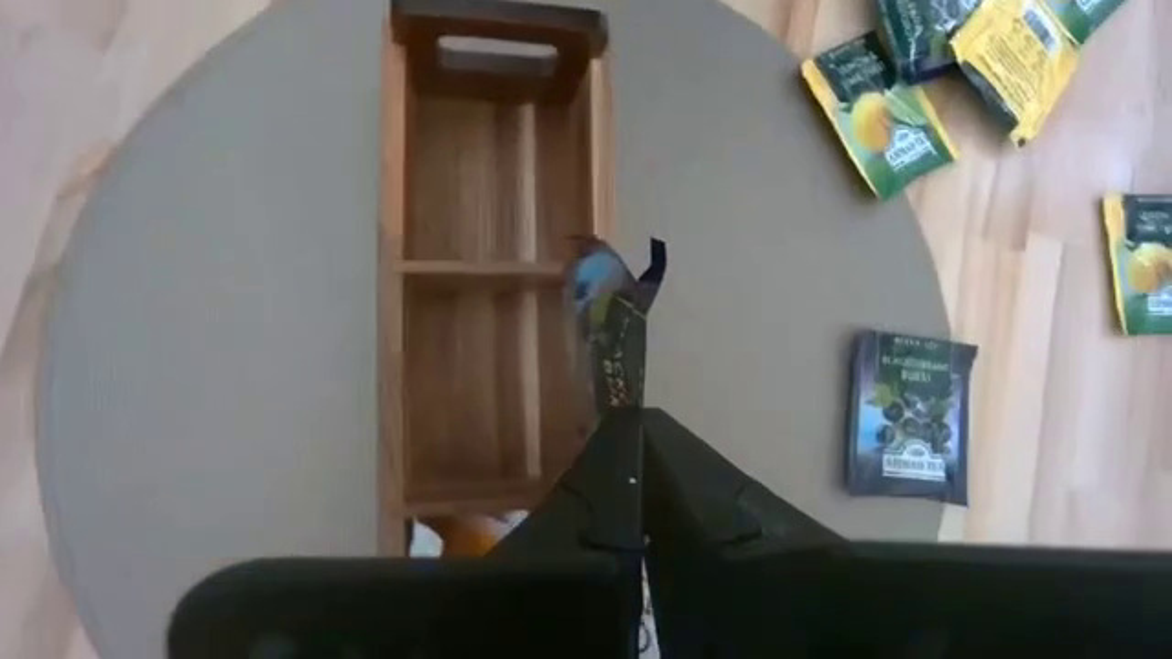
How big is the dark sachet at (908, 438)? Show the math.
Physical size ~ 7.2 cm
Edge pixels: (905, 495), (915, 338)
Apparent size = sqrt((915 - 905)**2 + (495 - 338)**2) = 157 px
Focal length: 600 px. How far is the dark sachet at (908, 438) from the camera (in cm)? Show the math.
Distance = focal length * physical size / apparent size = 600 * 7.2 / 157 = 27.5 cm
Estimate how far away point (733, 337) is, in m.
0.264
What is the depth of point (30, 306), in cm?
21.0
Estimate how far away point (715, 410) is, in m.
0.259
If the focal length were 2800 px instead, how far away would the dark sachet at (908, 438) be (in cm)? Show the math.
Distance = focal length * physical size / apparent size = 2800 * 7.2 / 157 = 128.4 cm
